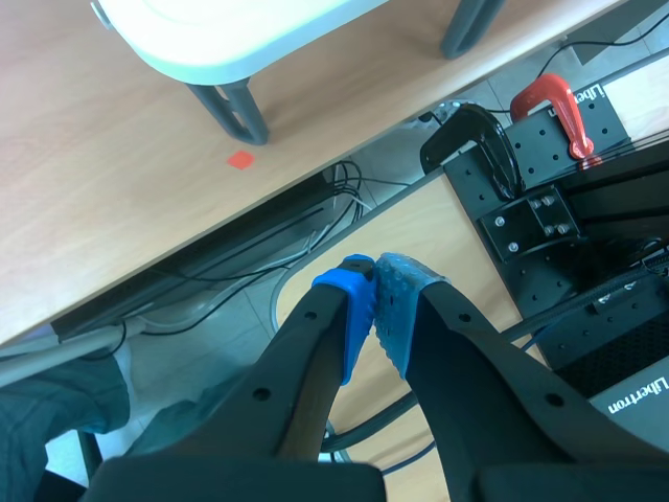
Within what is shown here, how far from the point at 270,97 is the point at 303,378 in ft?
1.426

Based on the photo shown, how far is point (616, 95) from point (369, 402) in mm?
424

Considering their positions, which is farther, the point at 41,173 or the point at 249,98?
the point at 41,173

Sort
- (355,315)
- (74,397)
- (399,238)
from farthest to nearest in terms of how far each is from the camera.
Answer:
(74,397)
(399,238)
(355,315)

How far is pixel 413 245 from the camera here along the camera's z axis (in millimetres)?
443

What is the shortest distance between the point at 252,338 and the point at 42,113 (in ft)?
2.680

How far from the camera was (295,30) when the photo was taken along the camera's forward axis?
0.232 metres

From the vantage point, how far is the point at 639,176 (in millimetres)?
283

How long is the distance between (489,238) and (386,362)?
0.559 ft

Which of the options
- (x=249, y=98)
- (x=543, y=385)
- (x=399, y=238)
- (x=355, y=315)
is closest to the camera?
(x=543, y=385)

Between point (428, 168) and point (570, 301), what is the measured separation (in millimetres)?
275

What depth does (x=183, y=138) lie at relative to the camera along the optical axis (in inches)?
17.98

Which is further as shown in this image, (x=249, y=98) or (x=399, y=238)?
(x=399, y=238)

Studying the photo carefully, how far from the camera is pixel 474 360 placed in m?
0.080

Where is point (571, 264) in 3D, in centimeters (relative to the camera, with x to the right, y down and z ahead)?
(24.5, 0.6, 42.8)

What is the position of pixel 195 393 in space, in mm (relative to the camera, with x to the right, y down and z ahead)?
(-407, 387, 1172)

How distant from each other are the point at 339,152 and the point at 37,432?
2.729ft

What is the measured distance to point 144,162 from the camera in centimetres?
45.8

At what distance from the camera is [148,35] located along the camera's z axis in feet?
0.751

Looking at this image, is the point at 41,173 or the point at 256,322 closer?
the point at 41,173

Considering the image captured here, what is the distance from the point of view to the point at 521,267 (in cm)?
43.2

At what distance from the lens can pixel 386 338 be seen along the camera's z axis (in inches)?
4.95

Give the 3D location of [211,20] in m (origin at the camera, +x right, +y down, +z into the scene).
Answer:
(-0.071, -0.135, 0.230)
